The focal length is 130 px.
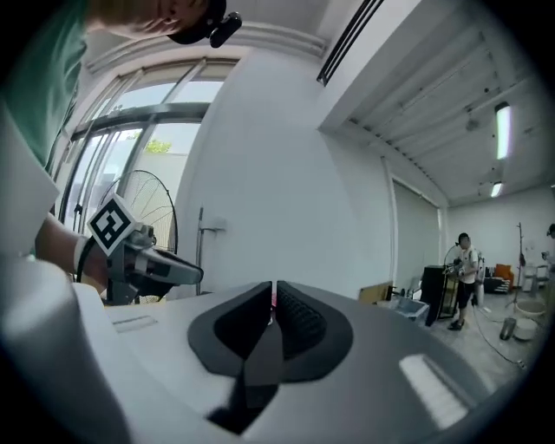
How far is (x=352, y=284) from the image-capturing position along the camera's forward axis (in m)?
1.08

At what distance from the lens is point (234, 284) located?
858 millimetres

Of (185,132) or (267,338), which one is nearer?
(267,338)

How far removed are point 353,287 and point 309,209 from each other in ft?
2.90

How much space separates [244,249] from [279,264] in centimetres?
28.8

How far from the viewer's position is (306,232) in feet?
3.44

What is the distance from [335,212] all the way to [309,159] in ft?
1.81

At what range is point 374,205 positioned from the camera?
131.4cm

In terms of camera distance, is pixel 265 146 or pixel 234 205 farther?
pixel 265 146

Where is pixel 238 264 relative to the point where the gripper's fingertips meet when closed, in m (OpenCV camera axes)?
(-0.262, 0.283, 0.785)

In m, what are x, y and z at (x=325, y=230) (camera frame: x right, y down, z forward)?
(0.433, 0.114, 1.094)

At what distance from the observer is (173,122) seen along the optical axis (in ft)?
3.94

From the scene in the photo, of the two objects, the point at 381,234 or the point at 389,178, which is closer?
the point at 381,234

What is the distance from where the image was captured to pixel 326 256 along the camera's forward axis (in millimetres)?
1059

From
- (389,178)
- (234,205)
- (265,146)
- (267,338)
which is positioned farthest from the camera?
(389,178)

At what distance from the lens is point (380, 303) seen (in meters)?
1.04

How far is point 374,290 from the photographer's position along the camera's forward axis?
1.10 metres

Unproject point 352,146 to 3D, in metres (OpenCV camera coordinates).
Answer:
(0.950, -0.878, 1.376)

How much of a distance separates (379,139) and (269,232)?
202.7cm

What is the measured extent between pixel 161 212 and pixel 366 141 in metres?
2.27

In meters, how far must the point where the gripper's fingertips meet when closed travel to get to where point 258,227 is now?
0.87

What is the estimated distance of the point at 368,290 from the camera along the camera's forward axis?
3.568 ft

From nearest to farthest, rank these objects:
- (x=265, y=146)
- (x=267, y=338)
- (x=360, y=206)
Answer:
(x=267, y=338)
(x=265, y=146)
(x=360, y=206)

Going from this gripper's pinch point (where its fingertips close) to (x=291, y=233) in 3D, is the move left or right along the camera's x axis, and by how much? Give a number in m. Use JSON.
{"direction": "right", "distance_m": 0.133}

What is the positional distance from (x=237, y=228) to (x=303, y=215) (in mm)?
538

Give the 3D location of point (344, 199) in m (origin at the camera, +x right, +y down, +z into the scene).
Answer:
(0.678, -0.169, 1.200)

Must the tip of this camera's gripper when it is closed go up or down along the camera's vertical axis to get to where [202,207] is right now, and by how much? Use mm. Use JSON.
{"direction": "up", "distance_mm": 121}
